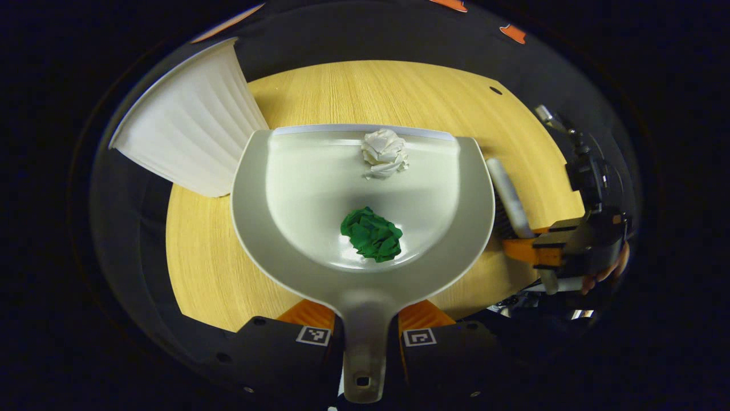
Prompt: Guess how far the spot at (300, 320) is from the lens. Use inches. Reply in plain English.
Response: Around 3.2 in.

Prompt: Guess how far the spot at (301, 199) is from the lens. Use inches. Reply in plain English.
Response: Around 6.4 in.

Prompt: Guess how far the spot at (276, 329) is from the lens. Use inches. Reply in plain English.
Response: Around 2.5 in.

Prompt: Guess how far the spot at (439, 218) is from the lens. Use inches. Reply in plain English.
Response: Around 6.3 in.

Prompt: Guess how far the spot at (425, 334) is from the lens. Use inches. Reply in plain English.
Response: Around 2.5 in.

